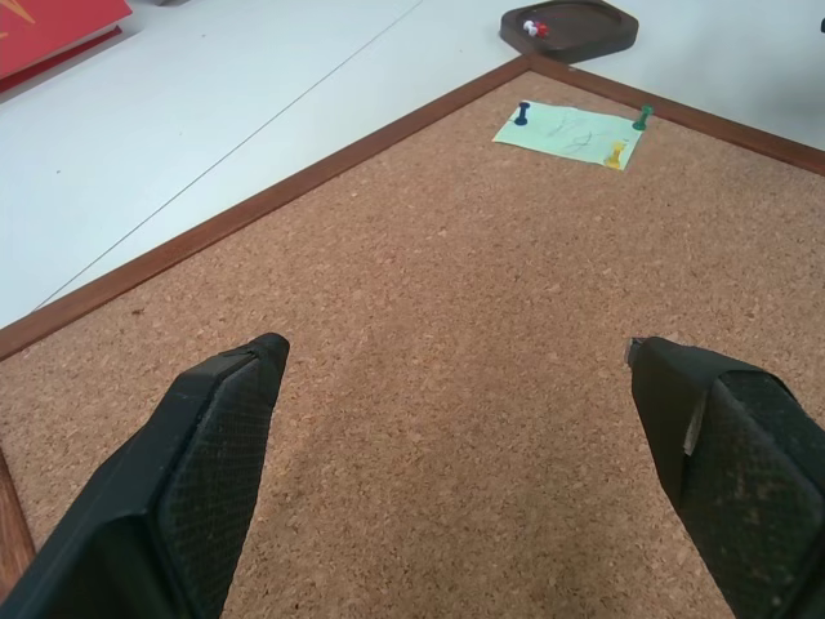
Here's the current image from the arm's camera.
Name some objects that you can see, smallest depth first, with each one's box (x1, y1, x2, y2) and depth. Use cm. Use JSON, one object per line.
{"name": "cork board", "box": [0, 72, 825, 618], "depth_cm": 17.4}
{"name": "yellow push pin", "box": [605, 142, 626, 170], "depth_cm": 26.7}
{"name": "green paper note", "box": [494, 102, 643, 170], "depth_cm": 28.7}
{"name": "dark brown tray", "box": [500, 0, 638, 63], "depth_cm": 38.6}

